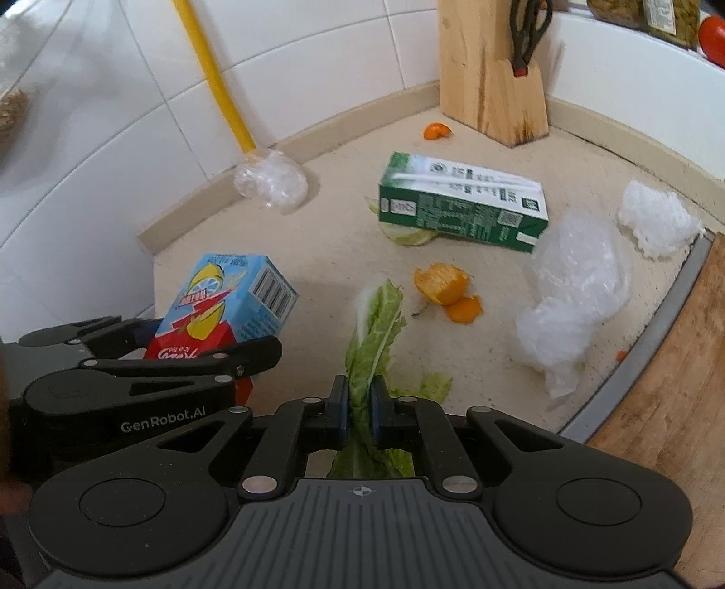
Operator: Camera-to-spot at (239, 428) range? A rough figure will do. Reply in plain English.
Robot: Around 8 cm.
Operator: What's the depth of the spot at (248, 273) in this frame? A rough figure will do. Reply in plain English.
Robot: I'd estimate 18 cm.
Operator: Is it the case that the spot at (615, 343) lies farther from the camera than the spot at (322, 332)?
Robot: No.
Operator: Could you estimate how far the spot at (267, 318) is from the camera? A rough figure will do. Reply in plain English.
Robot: I'd say 19 cm.
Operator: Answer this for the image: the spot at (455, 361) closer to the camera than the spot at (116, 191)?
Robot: Yes.
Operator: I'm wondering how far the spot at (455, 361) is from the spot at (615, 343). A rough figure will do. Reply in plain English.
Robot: Straight line: 11 cm.
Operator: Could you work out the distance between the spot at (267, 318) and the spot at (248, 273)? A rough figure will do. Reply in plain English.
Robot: approx 3 cm
